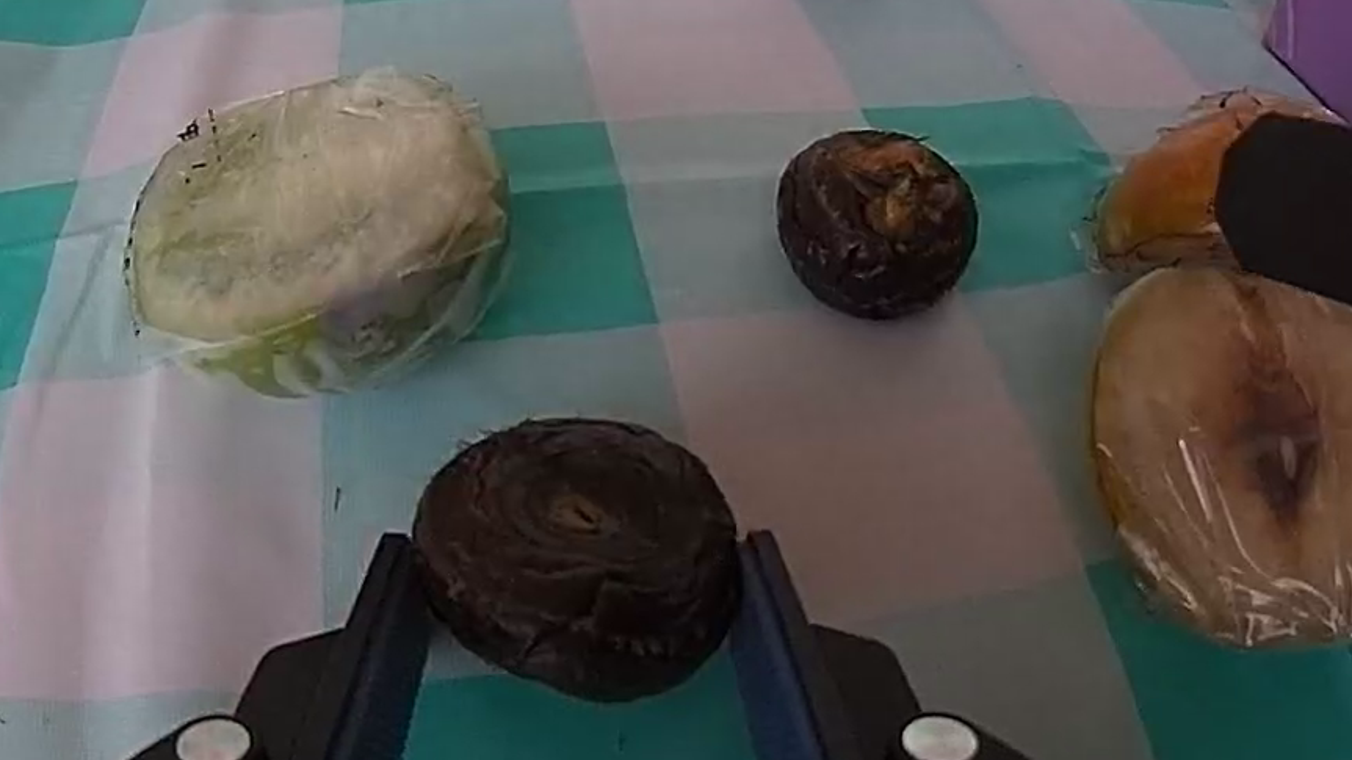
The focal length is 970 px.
Tell me the width of the dark round fruit at (572, 550) in the real world. Answer: around 37 millimeters
Please report the distance between the lens and the dark round fruit at (572, 550). Answer: around 105 millimeters
